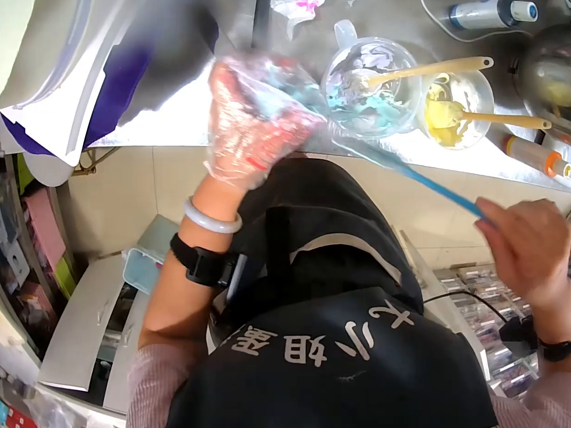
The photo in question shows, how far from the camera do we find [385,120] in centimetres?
34.4

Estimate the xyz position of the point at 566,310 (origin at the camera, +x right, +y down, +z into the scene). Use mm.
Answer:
(257, 97, 156)

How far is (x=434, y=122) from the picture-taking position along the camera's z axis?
0.359 m

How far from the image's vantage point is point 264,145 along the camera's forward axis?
0.771 ft

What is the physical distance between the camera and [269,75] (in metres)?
0.221

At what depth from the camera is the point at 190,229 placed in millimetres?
283

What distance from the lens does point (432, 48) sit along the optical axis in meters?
0.330

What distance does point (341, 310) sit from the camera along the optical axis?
0.745ft

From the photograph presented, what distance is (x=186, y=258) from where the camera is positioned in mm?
279

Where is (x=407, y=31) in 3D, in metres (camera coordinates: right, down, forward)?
(0.159, -0.269, 0.321)

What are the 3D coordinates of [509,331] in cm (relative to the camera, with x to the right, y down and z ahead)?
(25.0, 14.2, 23.2)

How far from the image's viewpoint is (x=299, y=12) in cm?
29.3
